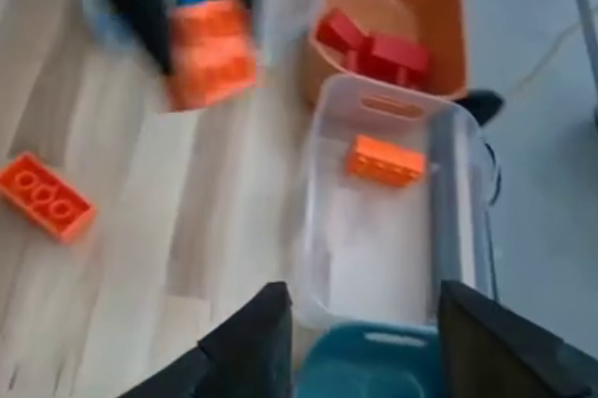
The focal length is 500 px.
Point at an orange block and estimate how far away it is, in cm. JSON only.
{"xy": [33, 187], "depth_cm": 35.4}
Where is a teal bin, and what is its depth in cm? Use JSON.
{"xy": [372, 374], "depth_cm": 39.6}
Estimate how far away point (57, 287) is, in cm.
35.3
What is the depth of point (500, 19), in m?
2.029
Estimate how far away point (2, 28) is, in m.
0.411
